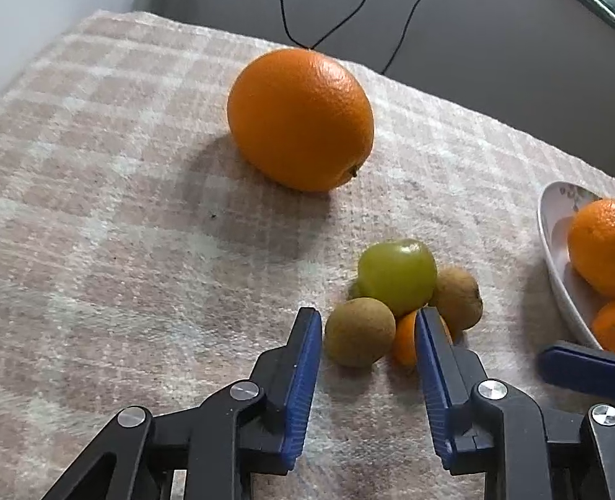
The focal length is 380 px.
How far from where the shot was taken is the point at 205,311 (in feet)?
0.451

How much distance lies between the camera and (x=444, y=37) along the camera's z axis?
1.647 ft

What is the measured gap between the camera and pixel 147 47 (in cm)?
22.4

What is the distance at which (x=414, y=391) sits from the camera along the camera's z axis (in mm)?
140

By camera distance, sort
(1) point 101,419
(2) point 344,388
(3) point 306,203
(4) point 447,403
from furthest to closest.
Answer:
1. (3) point 306,203
2. (2) point 344,388
3. (1) point 101,419
4. (4) point 447,403

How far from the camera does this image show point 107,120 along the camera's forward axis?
17.6 centimetres

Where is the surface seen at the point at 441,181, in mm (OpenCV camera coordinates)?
(86, -44, 232)

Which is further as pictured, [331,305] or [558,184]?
[558,184]

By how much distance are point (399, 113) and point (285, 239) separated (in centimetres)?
15.6

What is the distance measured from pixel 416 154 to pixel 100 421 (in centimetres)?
23.2

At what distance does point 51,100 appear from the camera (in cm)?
17.2

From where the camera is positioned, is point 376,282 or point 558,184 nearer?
point 376,282

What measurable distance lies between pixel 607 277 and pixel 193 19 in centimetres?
59.5

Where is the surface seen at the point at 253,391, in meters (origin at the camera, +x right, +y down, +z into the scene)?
(-0.013, 0.033, 0.084)

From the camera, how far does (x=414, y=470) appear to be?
4.71 inches

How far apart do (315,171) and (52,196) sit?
122mm

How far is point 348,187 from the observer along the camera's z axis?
0.664ft

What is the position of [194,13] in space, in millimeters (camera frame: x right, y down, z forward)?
(-185, -345, 475)

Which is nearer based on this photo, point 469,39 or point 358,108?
point 358,108

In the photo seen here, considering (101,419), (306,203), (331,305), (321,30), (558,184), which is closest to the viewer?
(101,419)

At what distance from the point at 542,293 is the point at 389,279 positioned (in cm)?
11.9

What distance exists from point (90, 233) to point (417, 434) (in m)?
0.151

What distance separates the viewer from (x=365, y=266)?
0.510 feet
